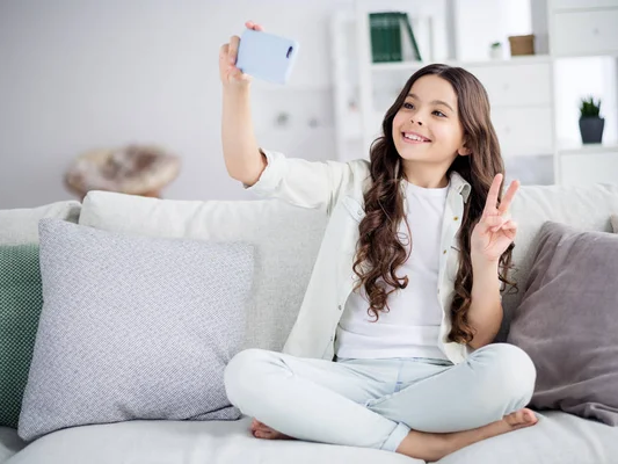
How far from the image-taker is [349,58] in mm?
5259

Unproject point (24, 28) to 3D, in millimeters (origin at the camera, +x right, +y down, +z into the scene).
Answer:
(-1868, -1338, 5334)

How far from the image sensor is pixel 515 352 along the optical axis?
1516 mm

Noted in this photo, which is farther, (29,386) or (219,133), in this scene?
(219,133)

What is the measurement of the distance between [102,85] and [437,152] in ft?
13.0

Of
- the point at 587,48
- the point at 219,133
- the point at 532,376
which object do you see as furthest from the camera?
the point at 219,133

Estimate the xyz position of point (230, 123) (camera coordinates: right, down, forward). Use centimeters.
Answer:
(-16, -22, 165)

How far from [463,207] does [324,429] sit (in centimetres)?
66

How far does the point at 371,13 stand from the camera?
4.04 m

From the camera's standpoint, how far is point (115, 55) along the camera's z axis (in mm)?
5344

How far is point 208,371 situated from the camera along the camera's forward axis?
170 cm

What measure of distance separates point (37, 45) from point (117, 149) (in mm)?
887

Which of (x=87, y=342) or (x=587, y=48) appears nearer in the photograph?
(x=87, y=342)

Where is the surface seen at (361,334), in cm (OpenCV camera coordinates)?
(11, 23, 177)

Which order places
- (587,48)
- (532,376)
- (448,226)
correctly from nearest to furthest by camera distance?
(532,376) → (448,226) → (587,48)

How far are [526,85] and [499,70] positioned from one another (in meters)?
0.17

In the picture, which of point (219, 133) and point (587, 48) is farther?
point (219, 133)

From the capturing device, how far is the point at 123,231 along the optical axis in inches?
76.9

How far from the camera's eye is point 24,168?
17.5ft

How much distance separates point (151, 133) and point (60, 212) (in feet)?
11.0

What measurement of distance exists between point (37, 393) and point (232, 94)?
718 mm

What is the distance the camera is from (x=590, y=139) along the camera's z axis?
421cm

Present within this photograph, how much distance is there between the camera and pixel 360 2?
400 centimetres
